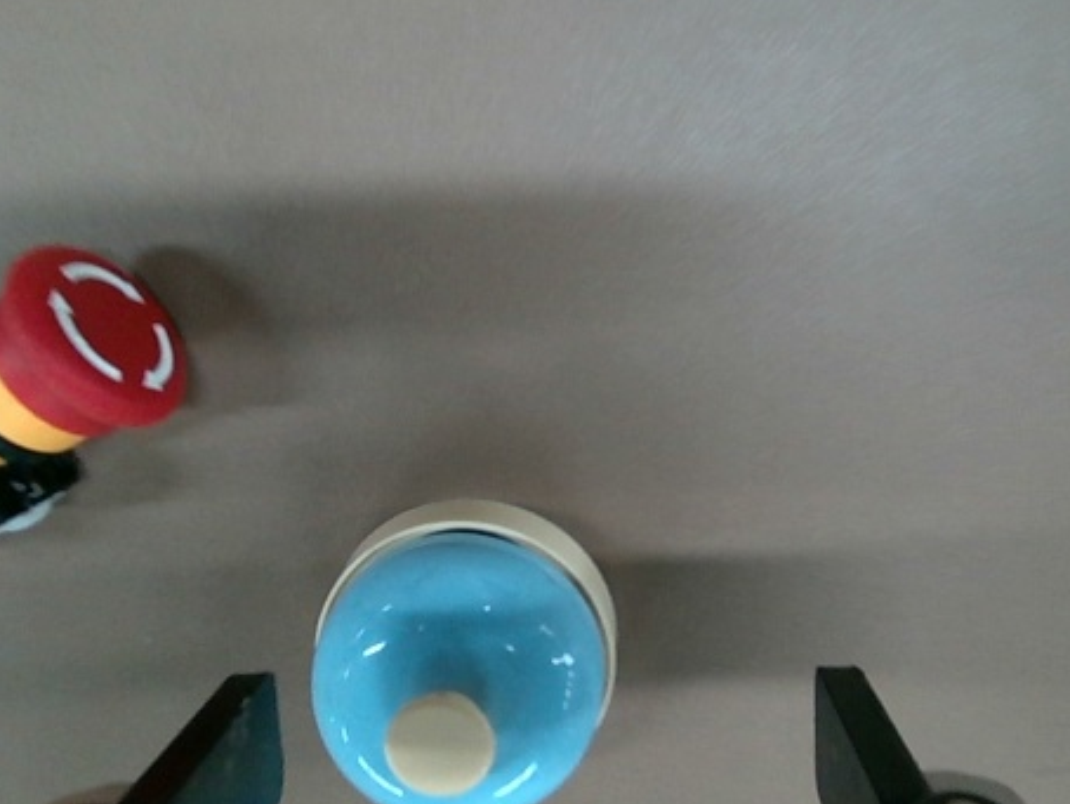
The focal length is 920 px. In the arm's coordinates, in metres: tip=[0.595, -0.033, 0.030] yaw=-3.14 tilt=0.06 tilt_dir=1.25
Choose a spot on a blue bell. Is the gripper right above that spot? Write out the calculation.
Blue bell: pixel (463, 668)
Spot straight below the gripper: (548, 672)
Offset right in the image ≈ -0.016 m
Offset up in the image ≈ 0.002 m
Image right, in the arm's axes = (cos(yaw), sin(yaw)) = (cos(-3.14), sin(-3.14)) = (-1.000, -0.002)
Image up, in the arm's axes = (-sin(yaw), cos(yaw)) = (0.002, -1.000)
Move = offset right × image right + offset up × image up = -0.016 × (-1.000, -0.002) + 0.002 × (0.002, -1.000) = (0.016, -0.002) m
Target = tip + move = (0.595, -0.033) + (0.016, -0.002) = (0.611, -0.035) m
Distance to move = √(0.016² + (-0.002)²) = 0.016 m
Lined up (within 0.02 m)? 0.016 < 0.02, so yes
